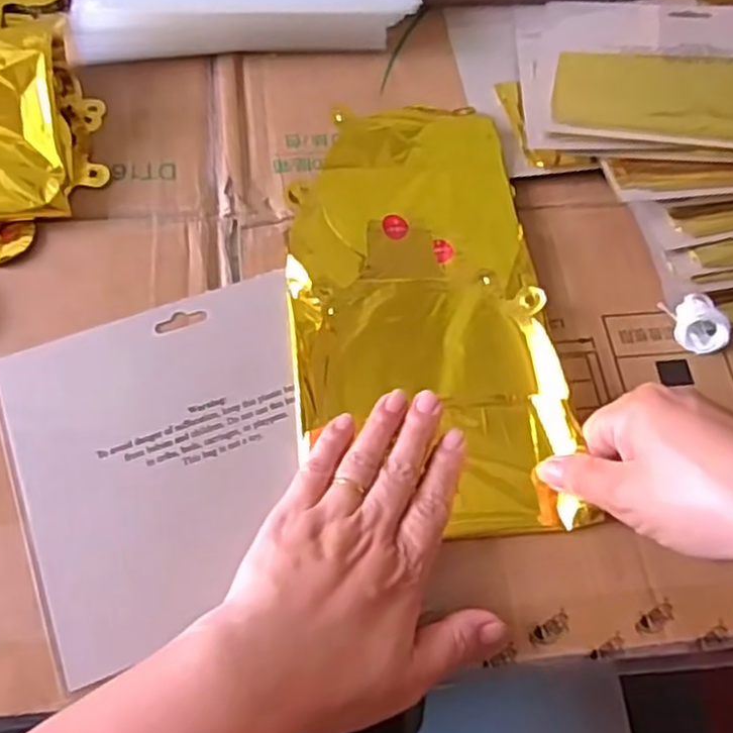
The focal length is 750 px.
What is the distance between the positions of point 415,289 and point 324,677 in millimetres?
209

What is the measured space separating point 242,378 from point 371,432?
7.5cm

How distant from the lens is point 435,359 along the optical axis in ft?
1.345

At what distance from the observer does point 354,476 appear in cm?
35.9

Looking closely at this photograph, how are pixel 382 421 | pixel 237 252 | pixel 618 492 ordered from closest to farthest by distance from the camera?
pixel 618 492 < pixel 382 421 < pixel 237 252

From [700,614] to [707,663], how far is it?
0.022m

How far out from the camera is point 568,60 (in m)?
0.487

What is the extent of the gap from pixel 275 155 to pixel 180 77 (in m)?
0.094

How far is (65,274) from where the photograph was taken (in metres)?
0.406

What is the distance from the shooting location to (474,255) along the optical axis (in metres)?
0.432

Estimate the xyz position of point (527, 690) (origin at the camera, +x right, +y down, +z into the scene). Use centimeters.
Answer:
(12.2, 24.5, 59.8)

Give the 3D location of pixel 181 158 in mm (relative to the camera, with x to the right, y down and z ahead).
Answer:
(-116, -131, 453)

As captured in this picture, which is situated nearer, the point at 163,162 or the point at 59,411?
the point at 59,411

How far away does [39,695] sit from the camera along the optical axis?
325 mm

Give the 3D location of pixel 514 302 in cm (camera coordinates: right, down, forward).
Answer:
(8.2, -3.7, 41.9)

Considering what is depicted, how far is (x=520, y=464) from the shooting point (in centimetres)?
39.2

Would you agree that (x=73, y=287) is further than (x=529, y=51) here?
No

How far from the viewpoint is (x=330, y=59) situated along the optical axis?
501mm

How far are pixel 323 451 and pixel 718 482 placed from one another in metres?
0.171

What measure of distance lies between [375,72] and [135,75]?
6.39 inches

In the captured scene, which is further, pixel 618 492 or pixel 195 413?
pixel 195 413

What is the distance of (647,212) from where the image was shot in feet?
1.457

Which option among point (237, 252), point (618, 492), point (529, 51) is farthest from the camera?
point (529, 51)
